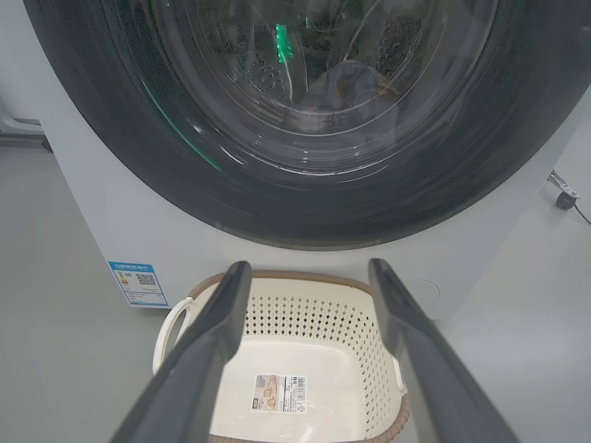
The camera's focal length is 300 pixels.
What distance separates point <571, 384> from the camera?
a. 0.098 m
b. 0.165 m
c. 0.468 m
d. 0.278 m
c
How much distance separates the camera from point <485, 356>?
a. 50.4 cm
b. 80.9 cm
a
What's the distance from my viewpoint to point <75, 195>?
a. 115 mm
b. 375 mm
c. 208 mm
b
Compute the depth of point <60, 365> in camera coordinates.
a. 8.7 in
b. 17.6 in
b
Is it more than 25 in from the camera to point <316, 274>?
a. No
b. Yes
a
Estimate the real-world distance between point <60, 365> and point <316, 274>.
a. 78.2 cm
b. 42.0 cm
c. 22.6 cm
b
